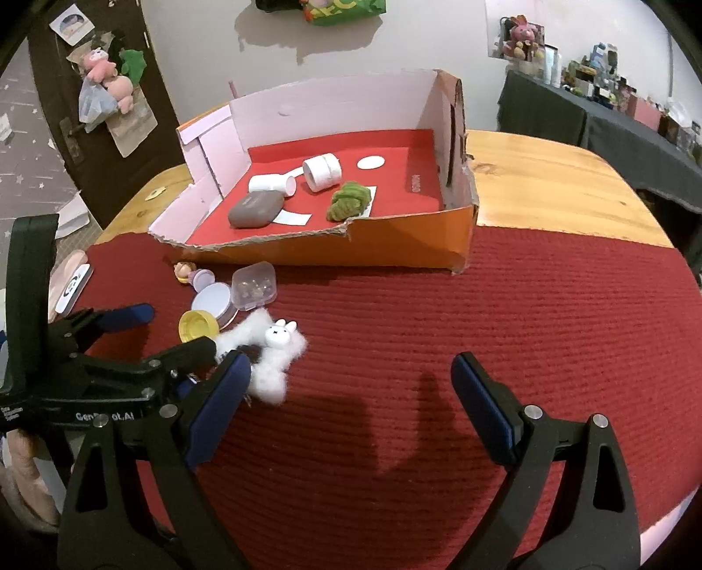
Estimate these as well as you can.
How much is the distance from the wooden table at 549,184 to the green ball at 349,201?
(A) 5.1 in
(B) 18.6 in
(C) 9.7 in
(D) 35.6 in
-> (C)
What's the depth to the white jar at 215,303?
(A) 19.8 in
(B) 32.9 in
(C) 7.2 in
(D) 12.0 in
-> (C)
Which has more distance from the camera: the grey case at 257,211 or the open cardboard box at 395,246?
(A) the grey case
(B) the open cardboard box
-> (A)
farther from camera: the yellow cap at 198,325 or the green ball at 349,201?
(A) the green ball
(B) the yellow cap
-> (A)
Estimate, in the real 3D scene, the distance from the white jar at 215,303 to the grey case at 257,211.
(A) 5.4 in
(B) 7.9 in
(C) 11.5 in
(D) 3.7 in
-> (D)
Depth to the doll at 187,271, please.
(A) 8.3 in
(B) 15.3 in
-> (A)
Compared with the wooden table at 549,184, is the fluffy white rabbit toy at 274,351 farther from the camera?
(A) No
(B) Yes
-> (A)
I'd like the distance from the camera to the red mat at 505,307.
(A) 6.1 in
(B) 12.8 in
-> (A)
